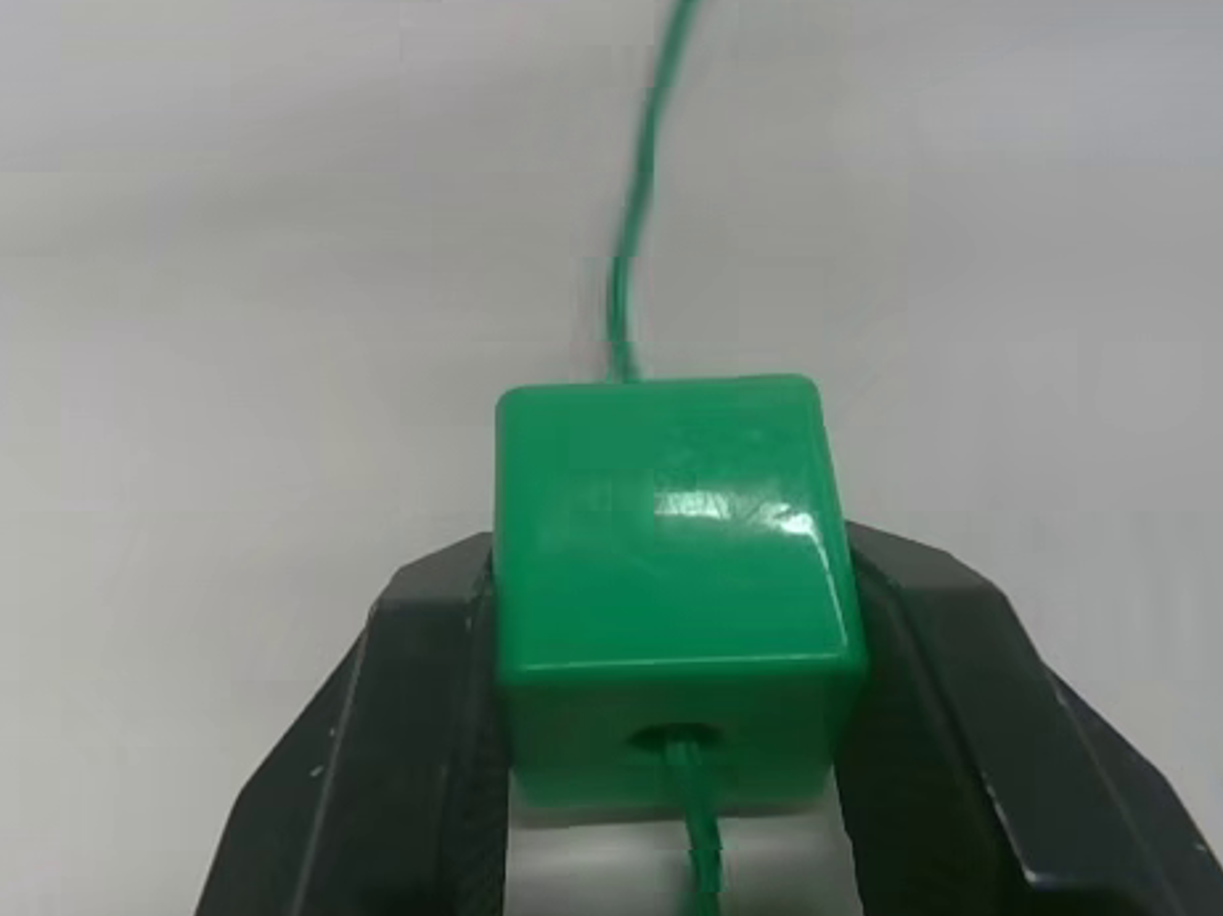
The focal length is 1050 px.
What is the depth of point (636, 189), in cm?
14.2
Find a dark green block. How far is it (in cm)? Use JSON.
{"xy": [676, 589], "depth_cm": 7.9}
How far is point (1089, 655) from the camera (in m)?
0.106
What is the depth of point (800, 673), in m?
0.075
